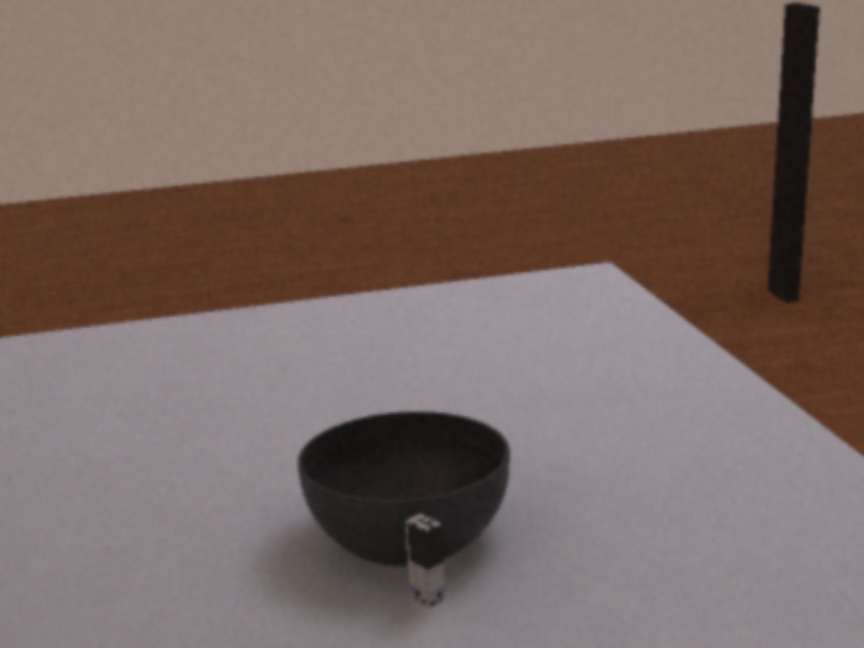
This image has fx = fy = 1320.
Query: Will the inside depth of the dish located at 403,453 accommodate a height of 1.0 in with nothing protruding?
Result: yes
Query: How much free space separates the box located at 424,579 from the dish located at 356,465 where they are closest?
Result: about 0.2 in
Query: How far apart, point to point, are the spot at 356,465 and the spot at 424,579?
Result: about 5.5 in
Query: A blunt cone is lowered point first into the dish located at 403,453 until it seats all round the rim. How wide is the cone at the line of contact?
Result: about 4.9 in
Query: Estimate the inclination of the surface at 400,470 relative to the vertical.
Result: about 31°
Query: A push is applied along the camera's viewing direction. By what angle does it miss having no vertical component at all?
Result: about 19°
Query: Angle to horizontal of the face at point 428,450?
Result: about 72°
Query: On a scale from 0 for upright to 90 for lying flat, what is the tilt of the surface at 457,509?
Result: about 5°
